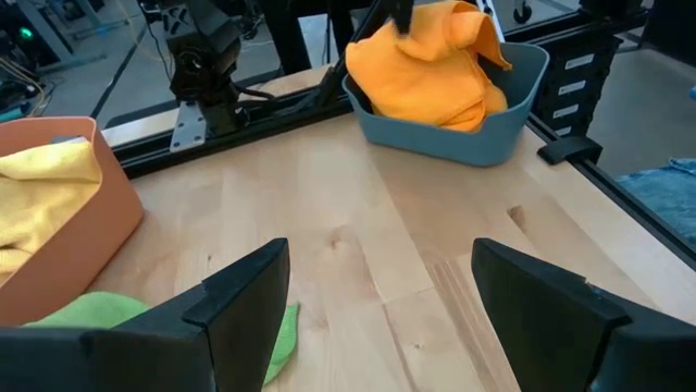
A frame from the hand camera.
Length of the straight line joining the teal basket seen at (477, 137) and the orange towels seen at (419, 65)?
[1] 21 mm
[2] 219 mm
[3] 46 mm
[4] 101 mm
4

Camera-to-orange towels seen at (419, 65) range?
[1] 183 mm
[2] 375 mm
2

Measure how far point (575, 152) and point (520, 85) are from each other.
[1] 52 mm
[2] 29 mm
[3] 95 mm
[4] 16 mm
3

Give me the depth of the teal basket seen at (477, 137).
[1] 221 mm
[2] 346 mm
2

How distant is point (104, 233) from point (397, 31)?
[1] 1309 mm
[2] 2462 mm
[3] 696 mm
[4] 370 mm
4

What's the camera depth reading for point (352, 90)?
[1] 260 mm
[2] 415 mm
2

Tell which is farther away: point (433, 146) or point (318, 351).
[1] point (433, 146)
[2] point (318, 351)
1

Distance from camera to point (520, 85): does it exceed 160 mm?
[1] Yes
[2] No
1

